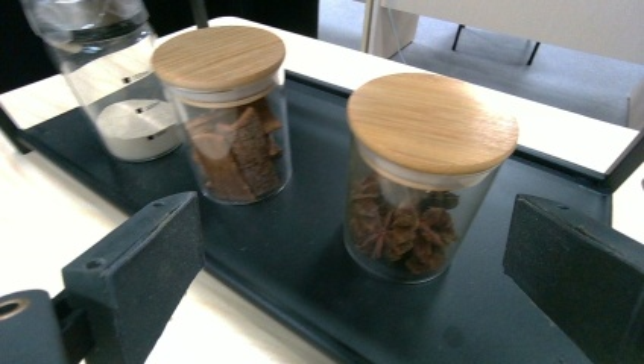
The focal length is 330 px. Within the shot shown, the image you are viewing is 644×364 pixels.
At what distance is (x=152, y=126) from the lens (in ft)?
0.733

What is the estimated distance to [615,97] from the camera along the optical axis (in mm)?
1622

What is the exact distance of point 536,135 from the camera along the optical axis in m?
0.289

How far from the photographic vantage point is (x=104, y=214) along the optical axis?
21.5cm

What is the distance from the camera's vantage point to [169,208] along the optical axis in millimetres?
70

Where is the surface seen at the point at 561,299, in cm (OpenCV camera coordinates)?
(5.5, 2.7, 7.5)

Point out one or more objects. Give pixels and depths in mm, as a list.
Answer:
- bark jar (225, 114): 163 mm
- powder jar (114, 84): 194 mm
- star anise jar (424, 178): 120 mm

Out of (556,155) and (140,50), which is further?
(556,155)

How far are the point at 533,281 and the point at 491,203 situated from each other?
0.140m

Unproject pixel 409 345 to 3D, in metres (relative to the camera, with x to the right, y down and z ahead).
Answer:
(0.040, 0.075, 0.151)

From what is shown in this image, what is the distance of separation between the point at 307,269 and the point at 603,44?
148.1 cm

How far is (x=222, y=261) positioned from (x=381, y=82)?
0.125m

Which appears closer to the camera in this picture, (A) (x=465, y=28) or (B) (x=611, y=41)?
(B) (x=611, y=41)

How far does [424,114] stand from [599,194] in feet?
0.561

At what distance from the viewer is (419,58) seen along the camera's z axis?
1884mm

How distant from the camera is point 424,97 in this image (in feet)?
0.462

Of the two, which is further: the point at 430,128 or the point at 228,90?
the point at 228,90

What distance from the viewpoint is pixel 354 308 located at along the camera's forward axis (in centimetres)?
16.3
